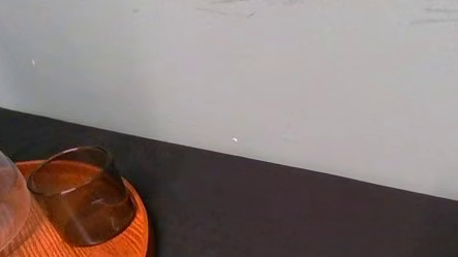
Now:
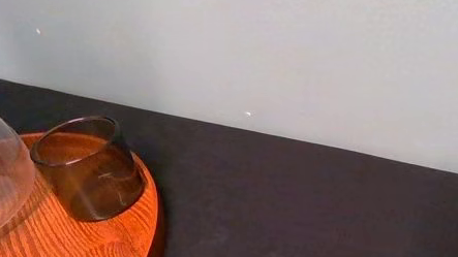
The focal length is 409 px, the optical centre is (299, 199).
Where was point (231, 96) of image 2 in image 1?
[218, 123]
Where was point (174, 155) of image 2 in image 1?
[164, 180]
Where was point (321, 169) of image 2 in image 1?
[303, 193]
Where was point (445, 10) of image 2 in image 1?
[412, 48]
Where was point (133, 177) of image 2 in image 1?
[125, 202]
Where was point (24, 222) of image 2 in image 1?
[20, 247]
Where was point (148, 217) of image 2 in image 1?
[139, 241]
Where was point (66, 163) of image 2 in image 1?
[61, 192]
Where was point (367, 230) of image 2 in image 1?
[345, 251]
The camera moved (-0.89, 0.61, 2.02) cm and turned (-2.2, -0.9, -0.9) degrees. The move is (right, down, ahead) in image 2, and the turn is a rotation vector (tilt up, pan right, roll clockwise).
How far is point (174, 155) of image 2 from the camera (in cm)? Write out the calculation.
Same point in image 1: (164, 180)
Lens distortion: small
Corrected for the turn = (164, 180) rotated by (2.2, 0.9, 0.9) degrees = (171, 162)
Disparity in y = 162 - 155 = 7 px, too small to triangulate
Depth ≈ 39.2 cm
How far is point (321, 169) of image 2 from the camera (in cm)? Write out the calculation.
Same point in image 1: (303, 193)
Lens distortion: small
Corrected for the turn = (303, 193) rotated by (2.2, 0.9, 0.9) degrees = (310, 177)
Disparity in x = 310 - 321 = -11 px
Pixels from centre = 310 - 299 = 11 px
Depth = (focal length · move right - pixels from centre · move ahead) / disparity = (409 · (-0.89) - 11 · 2.02) / (-11) = (-364.01 - 22.22) / (-11) = -386.23 / (-11) = 35.1 cm
